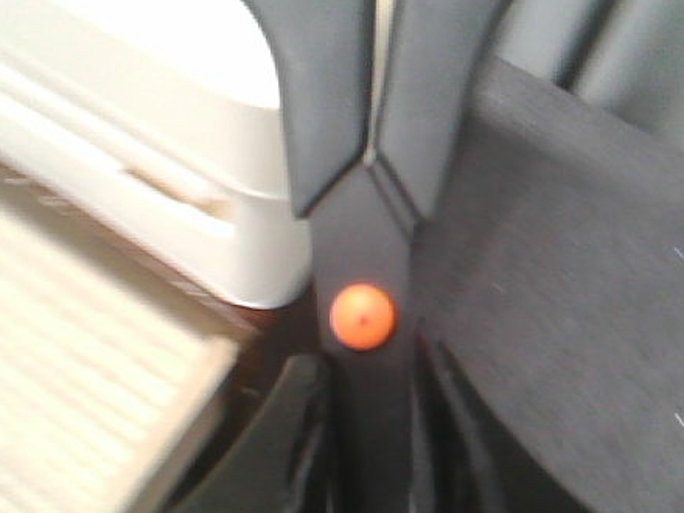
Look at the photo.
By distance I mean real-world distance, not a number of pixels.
[INFO] the point at (28, 269) to the point at (593, 439) dist: 14.0 inches.
[INFO] the point at (593, 439) depth (from camera): 19.7 inches.
[INFO] viewer distance to the point at (625, 260): 23.1 inches.
[INFO] estimated depth of the point at (303, 5): 4.1 inches.
[INFO] the point at (627, 201) depth estimate: 24.4 inches.
[INFO] camera-nearest of the point at (10, 353) and the point at (266, 151): The point at (266, 151).
[INFO] range the point at (303, 5) to the point at (266, 151): 4.0 inches.
